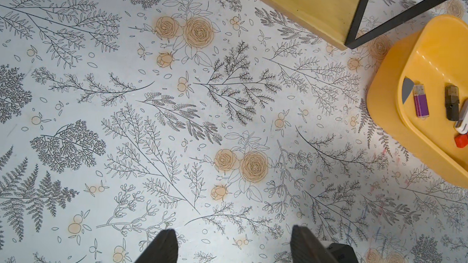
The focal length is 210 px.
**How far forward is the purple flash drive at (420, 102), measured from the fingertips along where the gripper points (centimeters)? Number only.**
23.9

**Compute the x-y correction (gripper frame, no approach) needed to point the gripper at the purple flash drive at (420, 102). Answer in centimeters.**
right: 29.8, then down: 4.4

